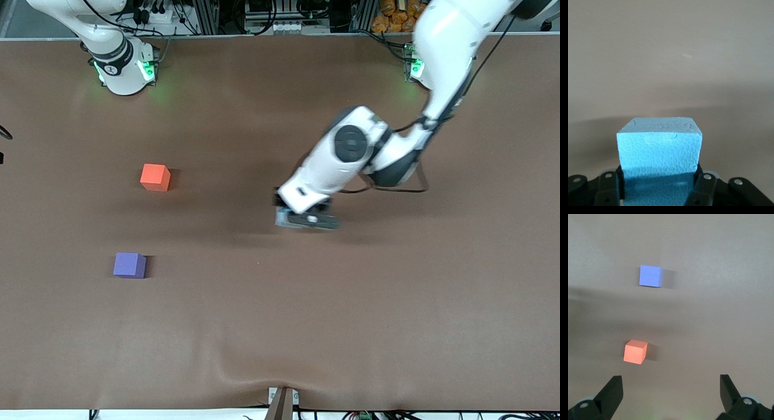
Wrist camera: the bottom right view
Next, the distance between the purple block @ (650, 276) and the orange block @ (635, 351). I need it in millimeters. 256
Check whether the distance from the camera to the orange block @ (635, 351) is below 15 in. Nope.
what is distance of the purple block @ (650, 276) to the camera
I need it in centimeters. 52
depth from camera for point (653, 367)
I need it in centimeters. 65
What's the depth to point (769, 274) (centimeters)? 52
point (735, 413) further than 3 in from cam Yep.
